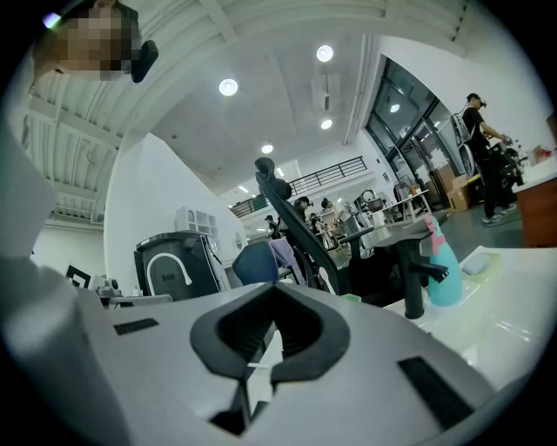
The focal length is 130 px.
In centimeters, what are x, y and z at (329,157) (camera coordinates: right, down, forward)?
(236.3, -282.2, 537.0)

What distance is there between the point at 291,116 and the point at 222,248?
483.3cm

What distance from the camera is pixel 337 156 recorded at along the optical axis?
206.95 inches

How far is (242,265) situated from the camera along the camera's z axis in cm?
109.6

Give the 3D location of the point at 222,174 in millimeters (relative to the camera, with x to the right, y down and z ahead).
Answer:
(-2557, -2115, 5717)

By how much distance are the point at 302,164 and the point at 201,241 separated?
18.984ft

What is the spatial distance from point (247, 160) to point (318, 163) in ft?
10.40

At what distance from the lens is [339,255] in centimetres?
286.7

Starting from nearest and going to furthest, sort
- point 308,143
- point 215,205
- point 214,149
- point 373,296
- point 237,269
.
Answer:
1. point 373,296
2. point 237,269
3. point 215,205
4. point 214,149
5. point 308,143

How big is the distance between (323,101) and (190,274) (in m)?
5.24

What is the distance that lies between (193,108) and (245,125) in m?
1.82

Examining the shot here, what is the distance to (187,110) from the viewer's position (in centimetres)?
284.6

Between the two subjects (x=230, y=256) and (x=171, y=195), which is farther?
(x=230, y=256)

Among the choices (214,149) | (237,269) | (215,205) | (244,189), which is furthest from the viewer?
(244,189)

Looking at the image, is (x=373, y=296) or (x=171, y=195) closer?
(x=373, y=296)

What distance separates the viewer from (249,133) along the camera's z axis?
4328mm

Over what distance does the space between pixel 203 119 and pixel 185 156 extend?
1.75 meters

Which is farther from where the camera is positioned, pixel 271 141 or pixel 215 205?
pixel 271 141

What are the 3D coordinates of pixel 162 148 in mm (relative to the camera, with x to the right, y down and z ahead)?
(-2536, -1578, 2139)

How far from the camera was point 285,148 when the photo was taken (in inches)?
212.34

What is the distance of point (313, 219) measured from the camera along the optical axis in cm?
417.6

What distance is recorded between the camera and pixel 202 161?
4.87 meters

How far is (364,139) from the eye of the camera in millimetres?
4286
